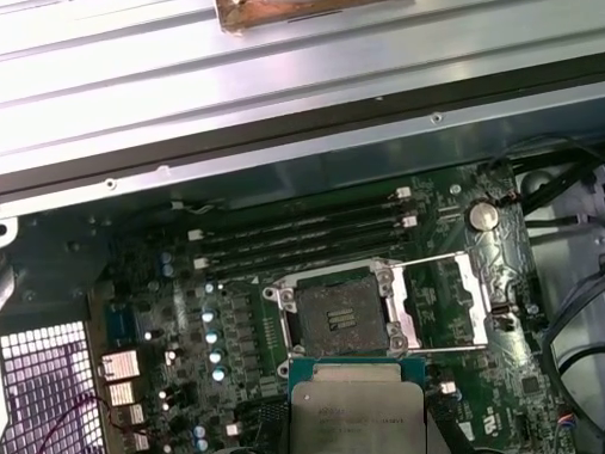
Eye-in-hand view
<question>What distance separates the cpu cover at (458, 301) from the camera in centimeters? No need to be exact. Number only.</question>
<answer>33</answer>
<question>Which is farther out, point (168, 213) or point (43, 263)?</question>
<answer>point (168, 213)</answer>
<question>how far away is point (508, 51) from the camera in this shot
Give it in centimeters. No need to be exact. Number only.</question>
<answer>36</answer>
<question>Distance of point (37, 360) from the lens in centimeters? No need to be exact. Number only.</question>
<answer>26</answer>
